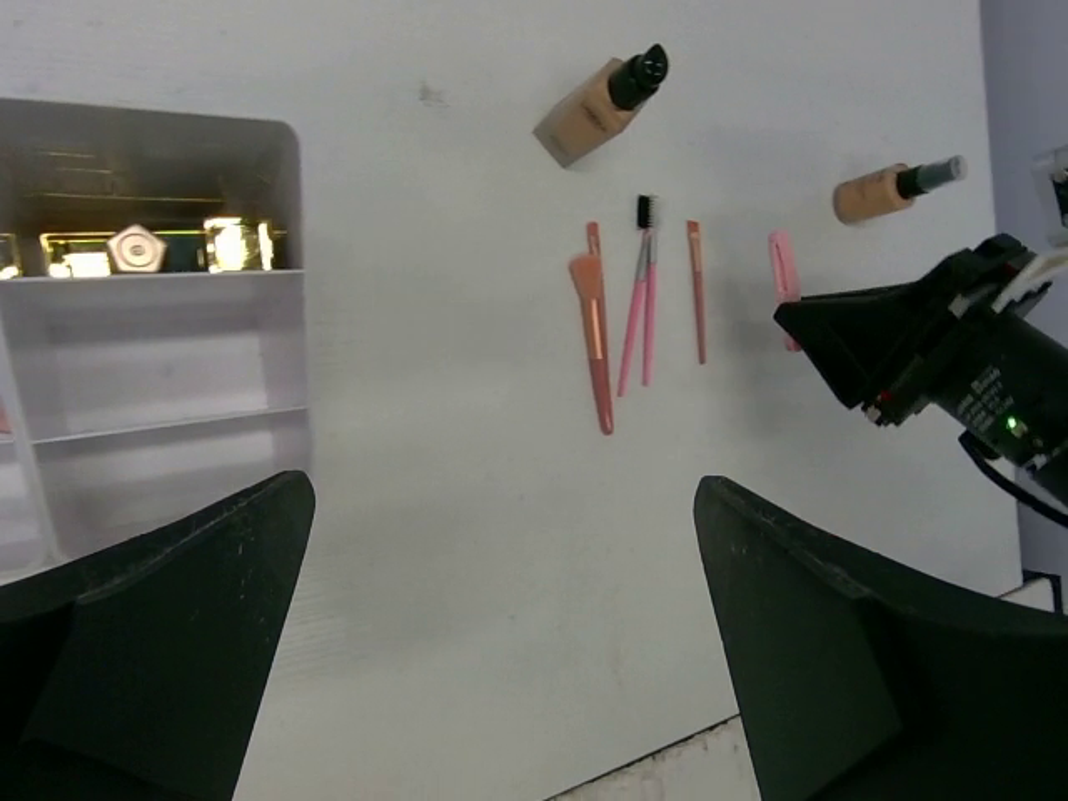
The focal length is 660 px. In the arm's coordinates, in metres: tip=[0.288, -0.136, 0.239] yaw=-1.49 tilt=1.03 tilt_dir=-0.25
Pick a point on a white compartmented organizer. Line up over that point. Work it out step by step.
White compartmented organizer: pixel (154, 391)
Going straight down, the gripper lands at: (315, 464)
Offset right in the image: about -0.076 m
Offset up in the image: about 0.035 m
Image right, in the arm's axes = (cos(yaw), sin(yaw)) = (cos(-1.49), sin(-1.49)) = (0.081, -0.997)
Image up, in the arm's axes = (-sin(yaw), cos(yaw)) = (0.997, 0.081)
Move = offset right * image right + offset up * image up = -0.076 * (0.081, -0.997) + 0.035 * (0.997, 0.081) = (0.029, 0.079) m
Target = tip + move = (0.288, -0.136) + (0.029, 0.079) = (0.317, -0.057) m
Distance to move = sqrt(0.029^2 + 0.079^2) = 0.084 m
Lined up before moving (within 0.02 m)? 0.084 >= 0.02, so no
